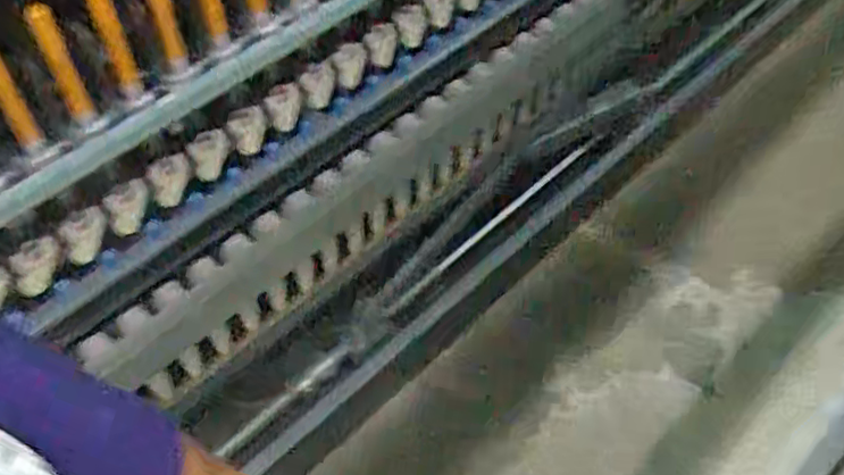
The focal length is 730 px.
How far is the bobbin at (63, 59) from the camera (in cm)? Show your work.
Opposite edges: (32, 3), (87, 125)
Real size: about 15.4 cm
Size in the image = sqrt((87 - 32)^2 + (125 - 3)^2) = 134 px
Distance from the camera = focal length * real size / size in the image = 730 * 15.4 / 134 = 83.9 cm
